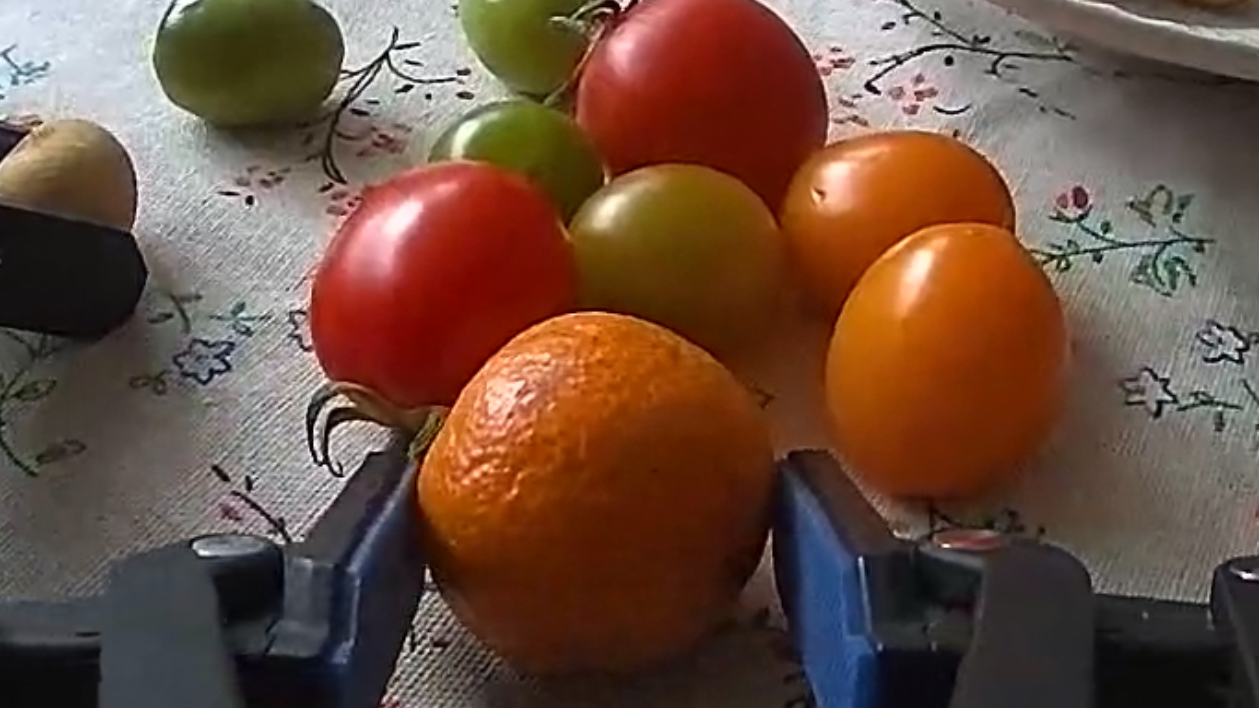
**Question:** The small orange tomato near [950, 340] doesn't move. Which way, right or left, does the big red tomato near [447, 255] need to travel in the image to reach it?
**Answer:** right

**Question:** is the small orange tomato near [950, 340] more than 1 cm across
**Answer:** Yes

